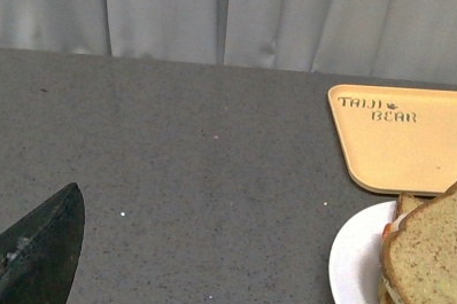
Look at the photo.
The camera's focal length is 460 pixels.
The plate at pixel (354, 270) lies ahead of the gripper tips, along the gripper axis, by 0.195 meters.
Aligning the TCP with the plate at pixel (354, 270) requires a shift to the right.
